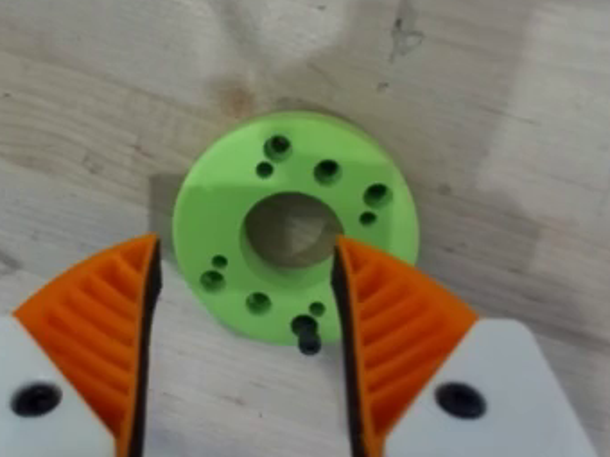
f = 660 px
Q: what is distance of the green holed disc @ (296,223) to the camera
Measure in mm. No need to be exact.
A: 254 mm
Q: The small black screw @ (309,332) — depth? Measure in mm. No need to be exact.
A: 249 mm
Q: Q: distance between the small black screw @ (309,332) and point (530,126)? Measure in mm. No need to be exact.
A: 108 mm
Q: the depth at point (519,391)? Measure in mm. No need to be exact.
A: 121 mm
Q: What is the direct line distance between point (97,454) and the green holed disc @ (296,223)? Measure in mm. No need to be exact.
A: 159 mm
Q: Ranking point (331,49) and point (456,341) by distance from the camera, which comes out farther?
A: Point (331,49)
Q: When you look at this photo, can you tell me which of the two, point (352,54) or point (97,454), is positioned farther away from the camera that took it?
A: Point (352,54)
